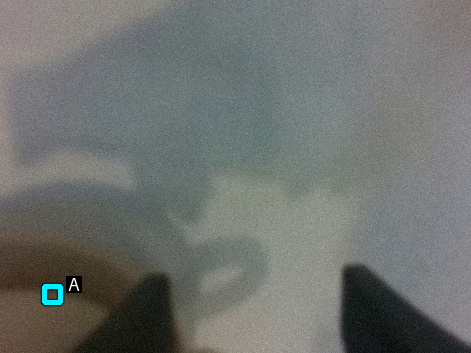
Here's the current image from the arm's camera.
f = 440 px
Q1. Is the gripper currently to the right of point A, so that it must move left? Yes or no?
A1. yes

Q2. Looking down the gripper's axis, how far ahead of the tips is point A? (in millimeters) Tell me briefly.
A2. Roughly 32 millimetres ahead of the tips.

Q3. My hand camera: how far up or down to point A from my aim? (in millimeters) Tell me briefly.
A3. Should be 24 millimetres down.

